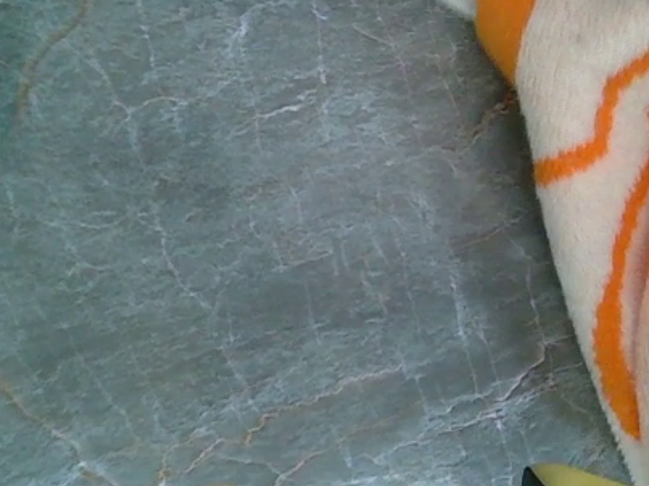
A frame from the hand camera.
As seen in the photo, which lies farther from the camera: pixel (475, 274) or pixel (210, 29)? It would be pixel (475, 274).
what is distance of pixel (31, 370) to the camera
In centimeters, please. It's roughly 13.7 centimeters from the lens.
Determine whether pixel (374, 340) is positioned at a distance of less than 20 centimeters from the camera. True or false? True
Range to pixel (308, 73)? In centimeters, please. Depth: 14.4 centimeters.
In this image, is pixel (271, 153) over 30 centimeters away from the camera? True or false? False
